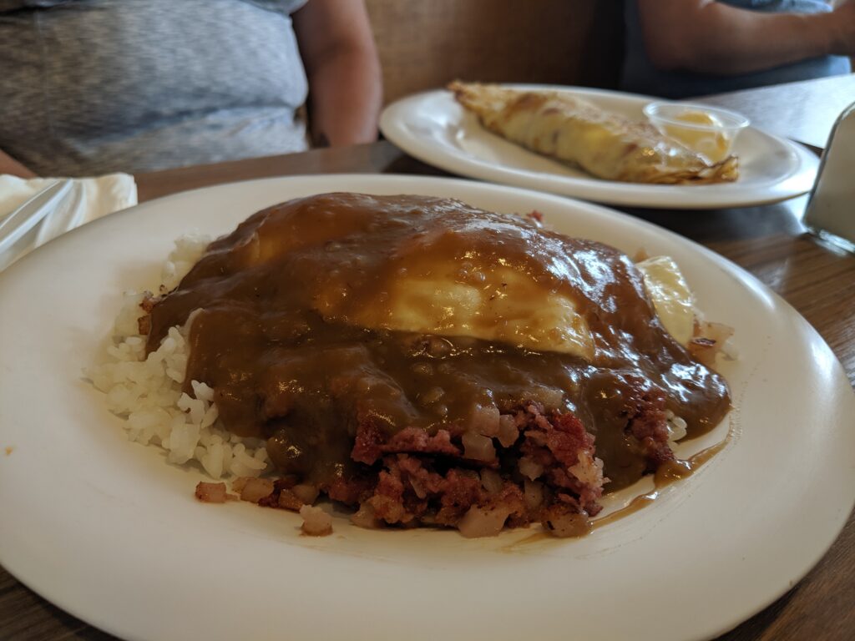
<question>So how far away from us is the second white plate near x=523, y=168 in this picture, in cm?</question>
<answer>It's 67.8 centimetres away.</answer>
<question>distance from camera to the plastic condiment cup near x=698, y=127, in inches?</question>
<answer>The depth is 27.4 inches.</answer>
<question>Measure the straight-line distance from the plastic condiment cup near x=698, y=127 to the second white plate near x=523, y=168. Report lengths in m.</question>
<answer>Around 0.124 metres, point to point.</answer>
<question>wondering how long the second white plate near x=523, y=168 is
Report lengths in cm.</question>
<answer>Somewhere around 26.3 centimetres.</answer>
